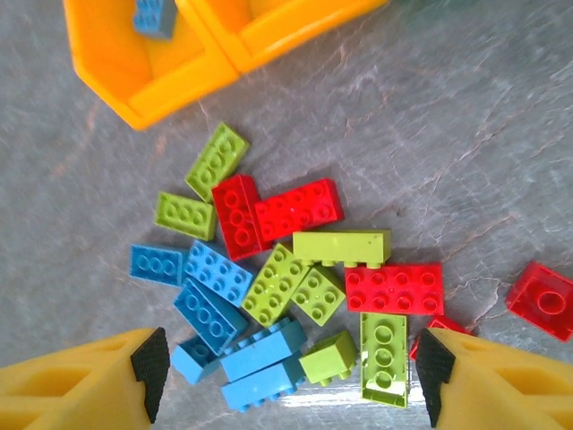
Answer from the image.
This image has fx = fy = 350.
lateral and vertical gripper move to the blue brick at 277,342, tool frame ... Left by 0.9 cm; down by 12.8 cm
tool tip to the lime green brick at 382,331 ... 17.3 cm
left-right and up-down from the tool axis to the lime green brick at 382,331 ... Right by 6.5 cm; down by 11.1 cm
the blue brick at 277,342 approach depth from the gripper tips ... 12.2 cm
